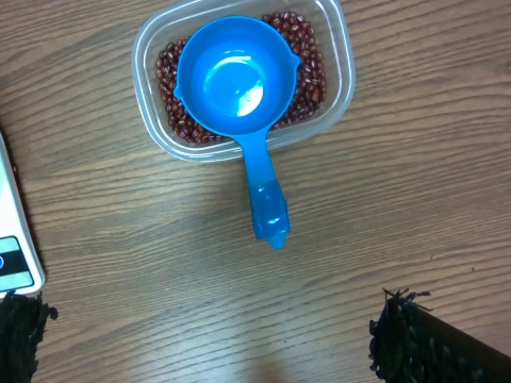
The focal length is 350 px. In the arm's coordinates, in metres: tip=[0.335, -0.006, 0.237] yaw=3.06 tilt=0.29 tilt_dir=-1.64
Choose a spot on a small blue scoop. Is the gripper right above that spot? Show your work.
Small blue scoop: pixel (235, 81)
Going straight down, the gripper lands at: (215, 191)
Error right in the image ≈ 0.017 m
Error up in the image ≈ 0.100 m
Image right, in the arm's axes = (cos(yaw), sin(yaw)) = (cos(3.06), sin(3.06)) = (-0.997, 0.082)
Image up, in the arm's axes = (-sin(yaw), cos(yaw)) = (-0.082, -0.997)
Move = error right × image right + error up × image up = 0.017 × (-0.997, 0.082) + 0.100 × (-0.082, -0.997) = (-0.025, -0.098) m
Goal = tip + move = (0.335, -0.006) + (-0.025, -0.098) = (0.310, -0.104) m
Distance to move = √((-0.025)² + (-0.098)²) = 0.101 m
Lined up (within 0.02 m)? 0.101 ≥ 0.02, so no
